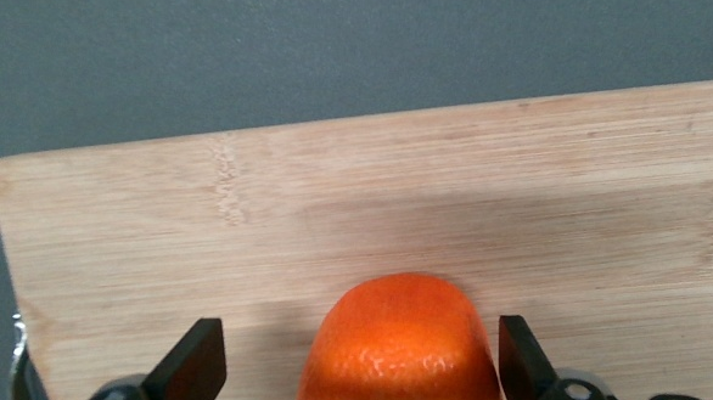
Horizontally, the orange near (x=398, y=382) is offset from the gripper to the right.
